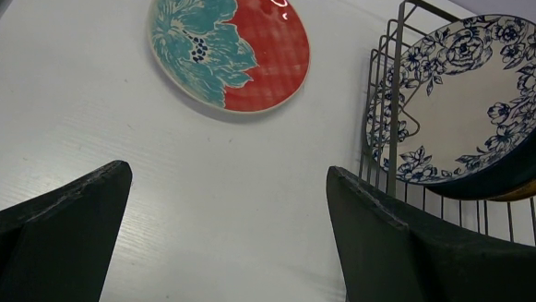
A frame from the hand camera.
Give me the side offset to the blue-flowered plate at [473, 67], measured from the fingertips. In cm, please. Answer in JSON. Positive means right.
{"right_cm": 27.0}
What's the distance from my viewpoint to the blue-flowered plate at [473, 67] (cm)? Answer in JSON.
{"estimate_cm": 40.9}
